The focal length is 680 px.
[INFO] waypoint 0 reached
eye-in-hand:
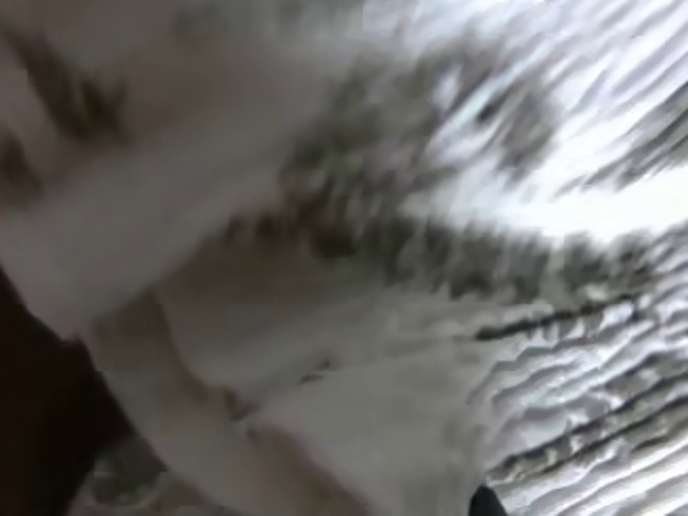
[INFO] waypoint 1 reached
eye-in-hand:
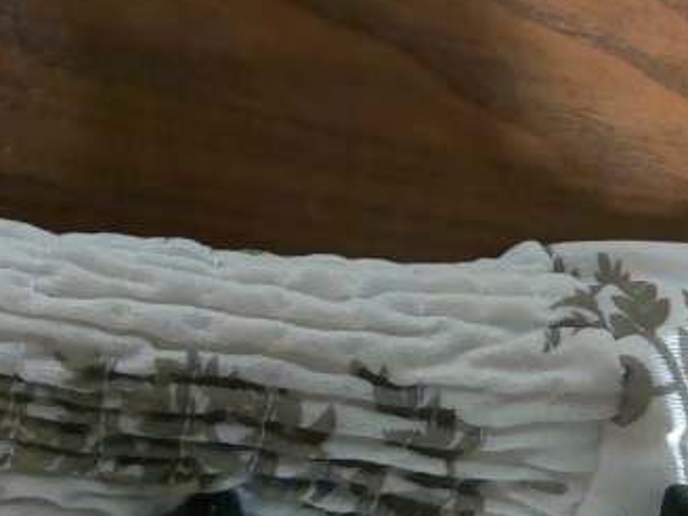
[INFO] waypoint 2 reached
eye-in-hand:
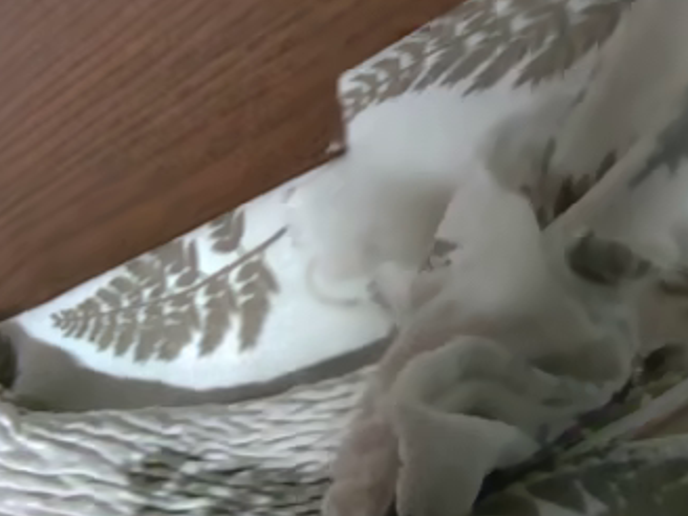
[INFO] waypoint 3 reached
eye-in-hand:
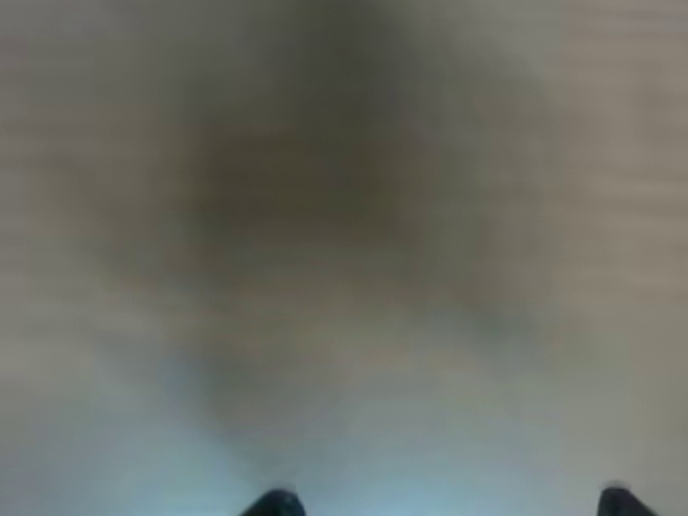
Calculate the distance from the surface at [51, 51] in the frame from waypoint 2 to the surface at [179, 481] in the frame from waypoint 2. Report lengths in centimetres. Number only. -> 15.0
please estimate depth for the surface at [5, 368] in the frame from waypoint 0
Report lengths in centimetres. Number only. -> 9.6
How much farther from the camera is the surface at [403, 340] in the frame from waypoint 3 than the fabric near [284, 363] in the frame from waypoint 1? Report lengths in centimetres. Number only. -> 9.4
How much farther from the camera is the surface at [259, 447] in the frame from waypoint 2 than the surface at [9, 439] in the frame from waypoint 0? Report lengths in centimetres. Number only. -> 8.1
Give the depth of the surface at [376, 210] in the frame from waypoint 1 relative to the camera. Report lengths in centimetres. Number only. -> 10.9
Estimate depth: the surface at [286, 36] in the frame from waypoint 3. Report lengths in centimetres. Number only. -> 18.9
